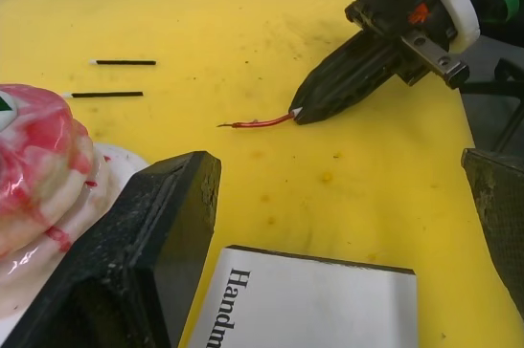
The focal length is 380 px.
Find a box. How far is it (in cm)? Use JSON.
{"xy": [278, 308], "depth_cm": 15.3}
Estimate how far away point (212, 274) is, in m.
0.173
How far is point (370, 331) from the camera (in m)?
0.146
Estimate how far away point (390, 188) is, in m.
0.211
